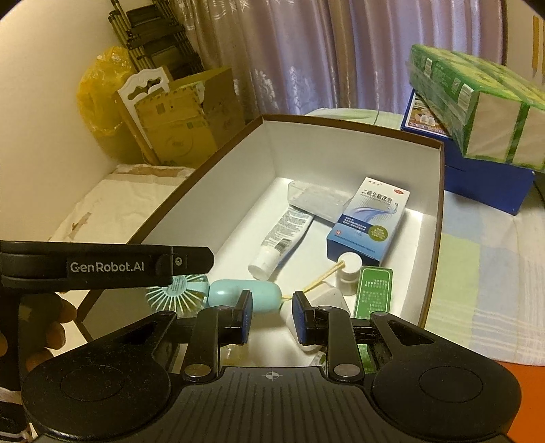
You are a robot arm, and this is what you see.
| measured depth of the box at <188, 122> (inches) | 36.0 |
| the tube at <294, 223> width estimate (inches) | 1.4 |
| depth reading for the tube at <294, 223> (inches) | 13.1 |
